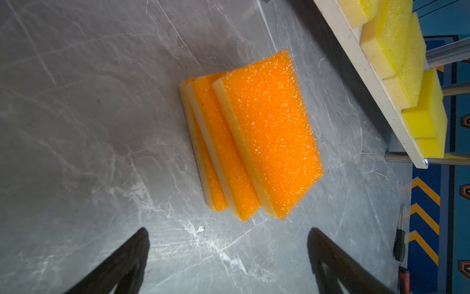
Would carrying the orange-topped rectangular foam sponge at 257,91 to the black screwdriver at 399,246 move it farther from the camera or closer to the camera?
farther
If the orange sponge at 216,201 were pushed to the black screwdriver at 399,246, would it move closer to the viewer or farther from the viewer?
farther
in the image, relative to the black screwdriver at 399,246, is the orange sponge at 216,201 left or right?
left
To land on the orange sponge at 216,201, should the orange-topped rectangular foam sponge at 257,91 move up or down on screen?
down
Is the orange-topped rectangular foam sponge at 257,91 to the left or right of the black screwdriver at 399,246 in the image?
left
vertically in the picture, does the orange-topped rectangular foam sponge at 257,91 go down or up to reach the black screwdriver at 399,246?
down
